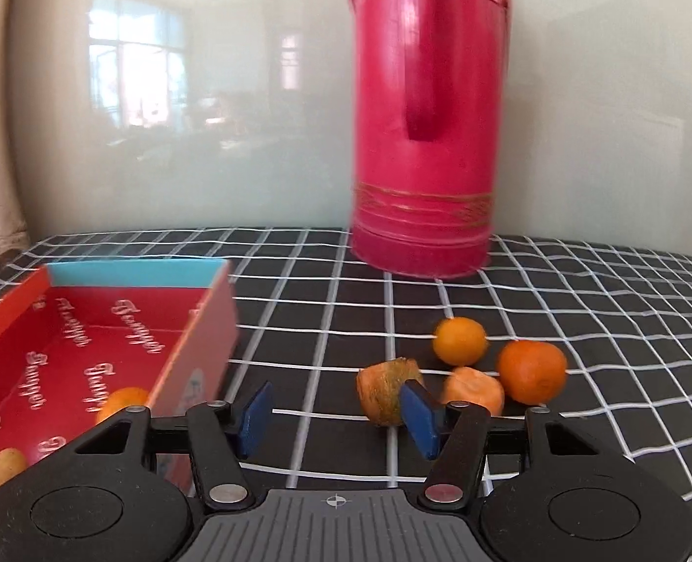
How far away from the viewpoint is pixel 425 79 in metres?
0.223

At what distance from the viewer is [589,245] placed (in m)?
0.409

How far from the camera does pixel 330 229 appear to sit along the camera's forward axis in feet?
1.397

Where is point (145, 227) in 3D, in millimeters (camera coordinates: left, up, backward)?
(288, 80, -469)

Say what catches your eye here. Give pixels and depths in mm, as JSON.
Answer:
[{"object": "tall red plastic flask", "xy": [428, 122], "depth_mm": 250}, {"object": "open red cardboard box", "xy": [91, 343], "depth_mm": 220}]

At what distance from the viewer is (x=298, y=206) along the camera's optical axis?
44.9 centimetres

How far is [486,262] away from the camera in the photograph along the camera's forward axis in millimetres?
346

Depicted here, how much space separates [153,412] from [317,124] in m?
0.376

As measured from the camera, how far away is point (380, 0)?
0.751 ft

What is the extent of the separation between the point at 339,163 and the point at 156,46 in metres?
0.299

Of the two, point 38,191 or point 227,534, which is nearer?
point 227,534

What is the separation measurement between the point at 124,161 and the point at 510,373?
520 millimetres

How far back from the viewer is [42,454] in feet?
0.430

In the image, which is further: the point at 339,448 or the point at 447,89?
the point at 447,89

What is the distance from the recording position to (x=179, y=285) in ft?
0.739

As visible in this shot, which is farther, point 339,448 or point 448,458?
point 339,448

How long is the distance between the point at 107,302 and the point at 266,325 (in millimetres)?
124

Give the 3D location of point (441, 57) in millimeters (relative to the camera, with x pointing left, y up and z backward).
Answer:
(-73, 169, -234)
